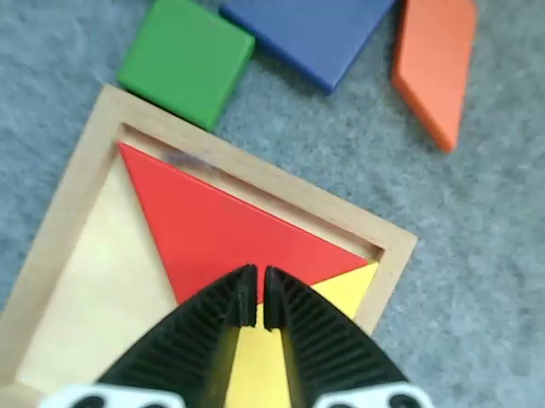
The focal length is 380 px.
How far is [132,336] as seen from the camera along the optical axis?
0.466 ft

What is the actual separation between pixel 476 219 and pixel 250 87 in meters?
0.100

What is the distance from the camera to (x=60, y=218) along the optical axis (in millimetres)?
132

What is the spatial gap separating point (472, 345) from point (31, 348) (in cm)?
16.6

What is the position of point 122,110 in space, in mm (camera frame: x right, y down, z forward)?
(-54, -32, 130)

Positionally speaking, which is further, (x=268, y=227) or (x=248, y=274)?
(x=268, y=227)

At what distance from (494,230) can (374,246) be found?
1.94 inches

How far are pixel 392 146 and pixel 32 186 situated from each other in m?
0.133

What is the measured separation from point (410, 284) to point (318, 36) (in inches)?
3.87

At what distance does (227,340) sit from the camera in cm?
9.8

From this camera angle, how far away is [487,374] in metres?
0.152

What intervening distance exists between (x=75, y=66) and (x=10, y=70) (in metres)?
0.023

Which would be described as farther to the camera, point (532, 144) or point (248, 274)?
point (532, 144)

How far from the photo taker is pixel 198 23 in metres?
0.131

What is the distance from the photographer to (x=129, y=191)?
0.139m

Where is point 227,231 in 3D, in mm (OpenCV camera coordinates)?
(-19, 10, 134)

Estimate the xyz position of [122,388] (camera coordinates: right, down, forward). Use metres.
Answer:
(-0.031, 0.036, 0.075)

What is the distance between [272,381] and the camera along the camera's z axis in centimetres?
13.7

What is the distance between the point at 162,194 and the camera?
13.2cm

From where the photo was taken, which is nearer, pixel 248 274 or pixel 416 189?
pixel 248 274

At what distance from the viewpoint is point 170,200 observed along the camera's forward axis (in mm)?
132
